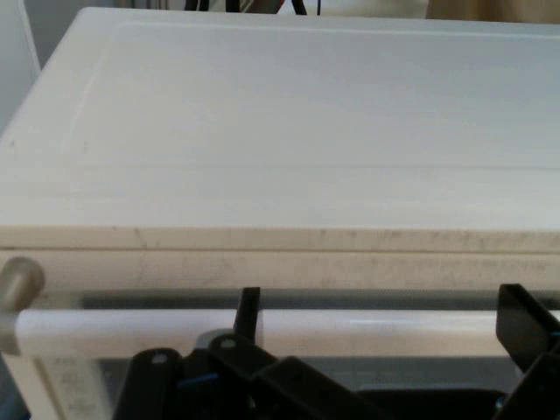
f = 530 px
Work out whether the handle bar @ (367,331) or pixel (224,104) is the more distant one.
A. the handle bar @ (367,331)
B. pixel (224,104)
B
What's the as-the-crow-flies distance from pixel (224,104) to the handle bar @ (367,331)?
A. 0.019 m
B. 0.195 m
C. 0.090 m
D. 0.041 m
B
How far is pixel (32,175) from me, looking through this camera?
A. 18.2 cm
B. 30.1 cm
B
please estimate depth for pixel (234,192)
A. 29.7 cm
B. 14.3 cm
A
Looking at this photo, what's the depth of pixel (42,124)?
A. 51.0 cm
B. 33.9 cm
B
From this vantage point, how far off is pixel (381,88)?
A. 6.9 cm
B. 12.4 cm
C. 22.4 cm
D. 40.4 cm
D
